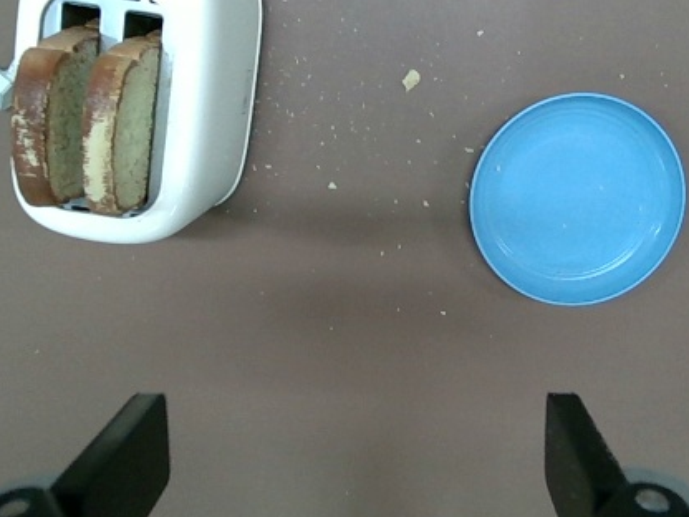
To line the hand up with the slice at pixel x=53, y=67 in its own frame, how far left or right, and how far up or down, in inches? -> left 7.5 in, up 3.9 in
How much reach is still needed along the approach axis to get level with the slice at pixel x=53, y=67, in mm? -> 213 mm
